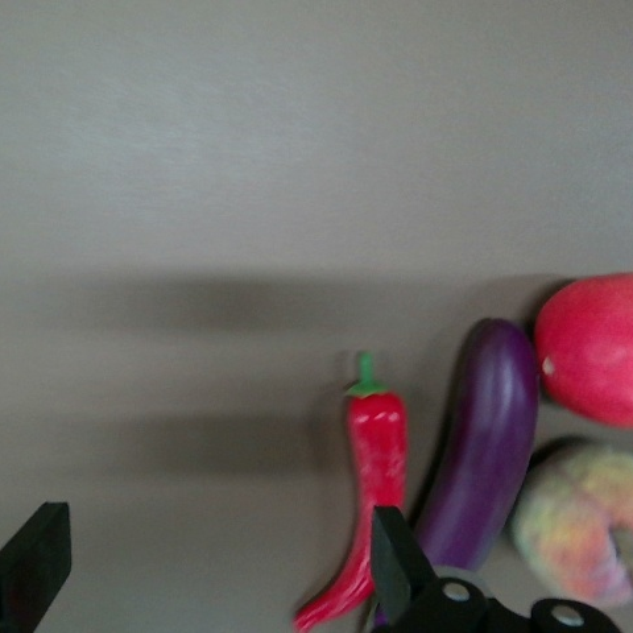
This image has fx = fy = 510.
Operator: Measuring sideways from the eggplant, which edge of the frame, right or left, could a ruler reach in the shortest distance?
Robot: right
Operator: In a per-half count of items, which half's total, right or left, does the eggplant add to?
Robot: right
